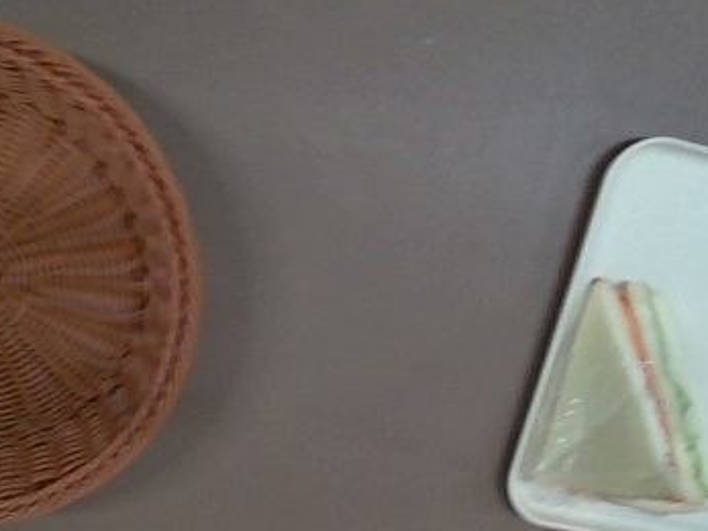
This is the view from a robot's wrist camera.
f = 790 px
please estimate depth for the spot at pixel [413, 199]
Report lengths in m. Round it. Answer in JSON.
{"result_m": 0.51}
dist the spot at pixel [555, 23] to the spot at pixel [184, 62] (m)? Round it. Answer in JSON.
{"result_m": 0.23}
Depth of the spot at pixel [186, 133] from the viewer (m)? Round it. Answer in JSON.
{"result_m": 0.49}
